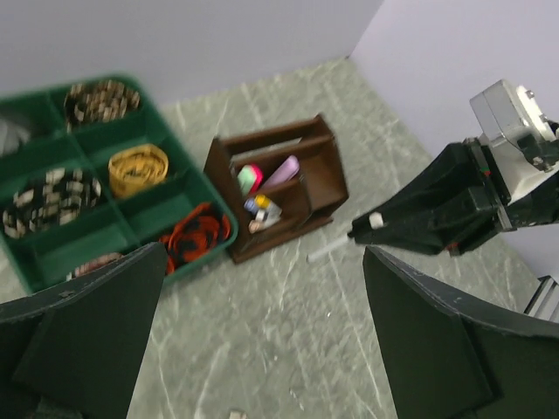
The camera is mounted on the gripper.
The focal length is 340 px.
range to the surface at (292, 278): 539 millimetres
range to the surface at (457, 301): 85 millimetres
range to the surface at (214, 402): 424 millimetres
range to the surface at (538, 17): 586 millimetres
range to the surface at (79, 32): 412 millimetres
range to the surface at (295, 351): 489 millimetres
